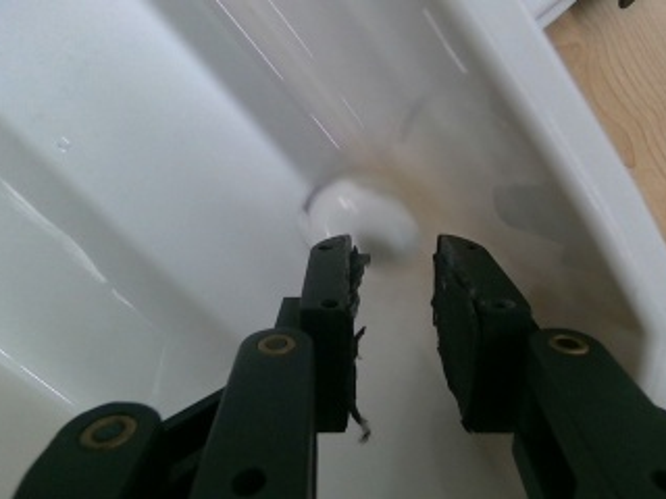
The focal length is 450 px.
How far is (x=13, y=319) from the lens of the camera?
0.591 ft

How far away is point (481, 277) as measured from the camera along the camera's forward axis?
3.33 inches

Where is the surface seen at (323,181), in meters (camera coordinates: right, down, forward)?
(-0.003, -0.027, 0.179)

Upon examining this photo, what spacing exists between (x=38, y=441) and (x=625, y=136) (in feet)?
0.914

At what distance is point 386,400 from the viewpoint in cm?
20.5

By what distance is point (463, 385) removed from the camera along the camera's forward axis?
0.271 ft

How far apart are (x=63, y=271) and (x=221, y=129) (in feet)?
0.267

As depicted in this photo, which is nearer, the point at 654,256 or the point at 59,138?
the point at 654,256

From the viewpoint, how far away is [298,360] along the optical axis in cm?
6.9

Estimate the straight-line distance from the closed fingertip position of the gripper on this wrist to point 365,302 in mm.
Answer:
82

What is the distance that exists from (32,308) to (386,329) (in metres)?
0.140

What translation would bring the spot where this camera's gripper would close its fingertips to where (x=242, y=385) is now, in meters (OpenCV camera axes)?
(-0.028, 0.012, -0.048)

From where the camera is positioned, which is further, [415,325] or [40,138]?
[415,325]

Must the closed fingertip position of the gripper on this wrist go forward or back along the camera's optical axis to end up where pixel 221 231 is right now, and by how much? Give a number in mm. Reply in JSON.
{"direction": "forward", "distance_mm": 69}

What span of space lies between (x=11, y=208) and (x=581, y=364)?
19.0 centimetres

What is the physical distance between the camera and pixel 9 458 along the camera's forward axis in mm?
191

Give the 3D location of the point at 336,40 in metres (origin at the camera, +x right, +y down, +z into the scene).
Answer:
(0.001, -0.076, 0.165)

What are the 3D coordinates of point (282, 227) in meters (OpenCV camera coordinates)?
(-0.020, -0.009, 0.182)

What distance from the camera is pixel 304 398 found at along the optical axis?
0.061 metres

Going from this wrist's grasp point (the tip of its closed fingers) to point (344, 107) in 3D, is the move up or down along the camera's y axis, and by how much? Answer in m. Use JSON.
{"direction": "up", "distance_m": 0.061}

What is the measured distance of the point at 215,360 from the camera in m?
0.193

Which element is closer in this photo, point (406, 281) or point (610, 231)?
point (610, 231)

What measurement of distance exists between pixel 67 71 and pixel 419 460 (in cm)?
21.7

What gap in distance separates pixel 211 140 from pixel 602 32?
162 millimetres

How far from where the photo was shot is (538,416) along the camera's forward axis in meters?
0.068

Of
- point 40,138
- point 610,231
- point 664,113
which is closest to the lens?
point 610,231

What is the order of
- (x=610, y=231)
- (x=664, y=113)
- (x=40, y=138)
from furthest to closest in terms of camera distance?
(x=664, y=113), (x=40, y=138), (x=610, y=231)
